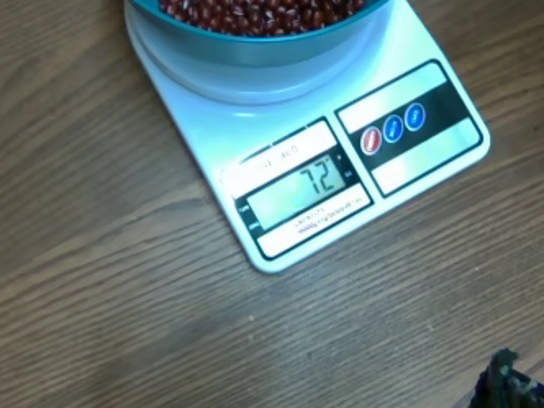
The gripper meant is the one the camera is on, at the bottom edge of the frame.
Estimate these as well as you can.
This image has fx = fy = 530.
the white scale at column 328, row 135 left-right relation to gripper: right
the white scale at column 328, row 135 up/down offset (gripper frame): 24 mm down
